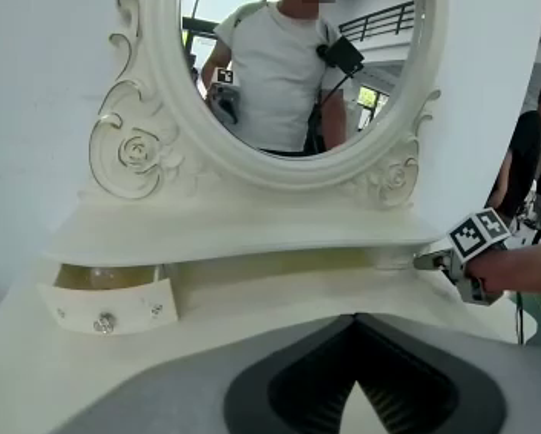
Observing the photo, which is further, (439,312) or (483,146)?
(483,146)

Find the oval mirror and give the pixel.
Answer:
(295, 16)

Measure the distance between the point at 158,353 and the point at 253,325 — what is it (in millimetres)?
143

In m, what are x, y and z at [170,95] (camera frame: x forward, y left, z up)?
(0.332, 0.158, 0.176)

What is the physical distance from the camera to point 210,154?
1.276 ft

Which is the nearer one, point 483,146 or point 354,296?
point 354,296

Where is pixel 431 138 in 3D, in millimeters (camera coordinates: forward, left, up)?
(496, -419, 215)

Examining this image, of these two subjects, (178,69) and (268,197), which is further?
(268,197)

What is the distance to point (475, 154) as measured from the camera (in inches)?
22.94

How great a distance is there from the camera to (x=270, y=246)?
38.5cm

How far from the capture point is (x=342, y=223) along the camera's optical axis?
1.573ft

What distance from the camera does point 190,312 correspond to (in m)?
0.368

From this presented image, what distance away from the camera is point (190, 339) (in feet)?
1.068

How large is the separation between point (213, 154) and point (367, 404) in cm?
43.8

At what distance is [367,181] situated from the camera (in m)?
0.492

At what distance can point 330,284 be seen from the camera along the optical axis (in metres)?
0.457

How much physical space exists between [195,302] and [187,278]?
0.187ft

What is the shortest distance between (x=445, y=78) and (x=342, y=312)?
2.028 ft
